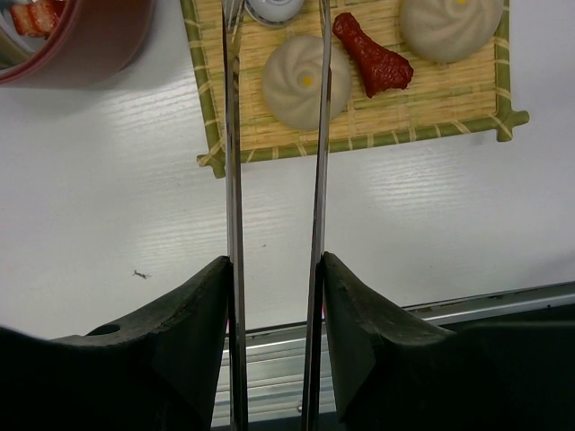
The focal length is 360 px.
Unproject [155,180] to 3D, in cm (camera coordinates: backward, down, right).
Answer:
(-28.7, -3.0, -10.8)

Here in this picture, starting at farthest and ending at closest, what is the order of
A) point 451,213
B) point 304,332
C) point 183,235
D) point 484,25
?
point 304,332
point 183,235
point 451,213
point 484,25

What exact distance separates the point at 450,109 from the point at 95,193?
28.3 cm

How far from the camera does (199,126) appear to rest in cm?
27.1

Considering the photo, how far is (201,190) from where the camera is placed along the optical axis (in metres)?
0.287

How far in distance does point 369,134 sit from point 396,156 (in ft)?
0.097

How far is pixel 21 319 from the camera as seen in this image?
337 mm

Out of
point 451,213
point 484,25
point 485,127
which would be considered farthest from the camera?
point 451,213

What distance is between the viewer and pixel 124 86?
265 mm

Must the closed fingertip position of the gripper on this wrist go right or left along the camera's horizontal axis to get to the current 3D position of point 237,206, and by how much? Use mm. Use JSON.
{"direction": "left", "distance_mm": 36}

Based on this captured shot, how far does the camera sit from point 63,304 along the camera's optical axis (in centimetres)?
33.0

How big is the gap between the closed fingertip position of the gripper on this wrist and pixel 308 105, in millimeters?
117

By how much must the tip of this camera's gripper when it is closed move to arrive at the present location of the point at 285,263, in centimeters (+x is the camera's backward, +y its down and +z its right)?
(-15.4, 2.0, 0.2)

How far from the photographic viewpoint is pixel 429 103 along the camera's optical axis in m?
0.247

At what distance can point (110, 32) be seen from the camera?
20.0 cm

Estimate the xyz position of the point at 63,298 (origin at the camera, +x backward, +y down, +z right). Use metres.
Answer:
(-0.327, 0.075, -0.210)

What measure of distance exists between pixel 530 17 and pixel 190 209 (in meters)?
0.281

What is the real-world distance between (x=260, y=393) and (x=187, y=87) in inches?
11.30

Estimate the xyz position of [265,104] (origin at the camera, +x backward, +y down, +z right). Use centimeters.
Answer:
(-25.4, -8.1, -1.7)

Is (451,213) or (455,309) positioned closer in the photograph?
(451,213)

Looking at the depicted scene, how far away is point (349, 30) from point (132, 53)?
5.70 inches

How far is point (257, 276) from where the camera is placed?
1.013 ft

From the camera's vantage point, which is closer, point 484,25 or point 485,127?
point 484,25

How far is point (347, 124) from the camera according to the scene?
0.256 meters

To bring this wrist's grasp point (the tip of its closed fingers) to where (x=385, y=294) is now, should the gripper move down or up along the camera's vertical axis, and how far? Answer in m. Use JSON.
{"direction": "down", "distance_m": 0.046}

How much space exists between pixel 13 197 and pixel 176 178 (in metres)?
0.146

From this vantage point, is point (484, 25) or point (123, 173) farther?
point (123, 173)
